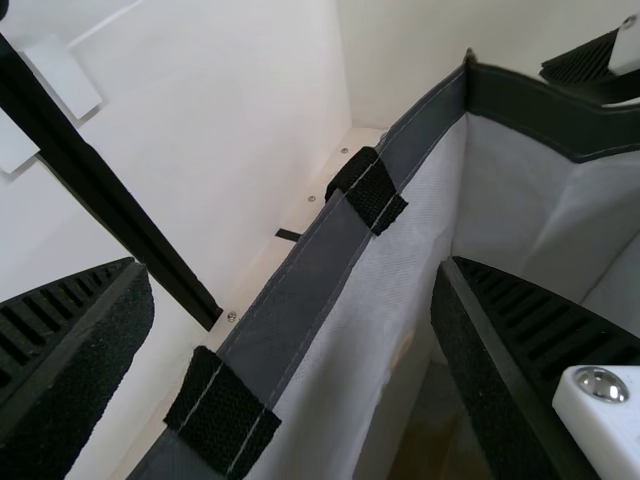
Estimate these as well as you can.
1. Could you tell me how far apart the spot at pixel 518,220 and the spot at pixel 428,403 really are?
31.2 cm
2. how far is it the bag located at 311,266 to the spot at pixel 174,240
36.5 cm
